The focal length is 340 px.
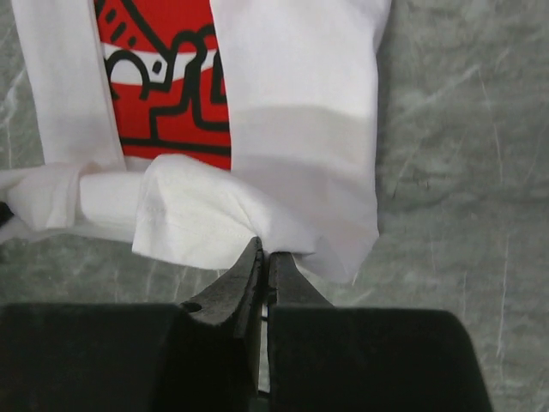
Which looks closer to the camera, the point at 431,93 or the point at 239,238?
the point at 239,238

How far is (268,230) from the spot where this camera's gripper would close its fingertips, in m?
0.016

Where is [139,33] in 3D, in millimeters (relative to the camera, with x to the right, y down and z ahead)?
(-102, -123, 239)

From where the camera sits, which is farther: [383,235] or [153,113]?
[153,113]

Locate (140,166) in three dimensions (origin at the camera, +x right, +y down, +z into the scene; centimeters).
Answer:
(-11.3, -3.0, 26.8)

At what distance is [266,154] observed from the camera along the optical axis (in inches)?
8.99

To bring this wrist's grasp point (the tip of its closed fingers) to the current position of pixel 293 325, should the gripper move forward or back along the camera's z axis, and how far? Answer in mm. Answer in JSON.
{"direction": "back", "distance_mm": 117}

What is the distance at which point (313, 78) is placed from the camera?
0.208m

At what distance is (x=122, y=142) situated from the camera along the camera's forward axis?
0.269 metres

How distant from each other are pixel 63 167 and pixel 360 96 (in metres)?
0.194

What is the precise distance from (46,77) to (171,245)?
214mm

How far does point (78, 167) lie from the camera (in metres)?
0.214

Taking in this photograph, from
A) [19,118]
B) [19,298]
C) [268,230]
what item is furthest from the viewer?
[19,298]

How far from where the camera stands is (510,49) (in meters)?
0.178

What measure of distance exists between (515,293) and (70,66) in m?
0.362

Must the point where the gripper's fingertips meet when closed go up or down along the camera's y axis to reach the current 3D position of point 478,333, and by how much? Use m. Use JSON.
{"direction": "down", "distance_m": 0.069}

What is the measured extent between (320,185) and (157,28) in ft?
0.521

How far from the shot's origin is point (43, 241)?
0.336m

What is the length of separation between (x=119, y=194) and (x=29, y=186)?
7.5 cm

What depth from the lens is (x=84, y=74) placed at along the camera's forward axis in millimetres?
263

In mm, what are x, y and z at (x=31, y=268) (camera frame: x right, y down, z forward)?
(-266, 68, 354)

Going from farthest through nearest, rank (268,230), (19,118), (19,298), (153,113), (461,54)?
(19,298) > (19,118) > (153,113) > (461,54) > (268,230)

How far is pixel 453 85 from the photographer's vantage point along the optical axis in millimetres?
191

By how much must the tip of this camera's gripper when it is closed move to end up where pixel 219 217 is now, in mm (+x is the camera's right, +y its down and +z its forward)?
(-23, -12, 2)

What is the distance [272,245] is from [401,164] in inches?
4.72

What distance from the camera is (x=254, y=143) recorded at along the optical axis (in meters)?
0.231

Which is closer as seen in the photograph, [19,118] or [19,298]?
[19,118]
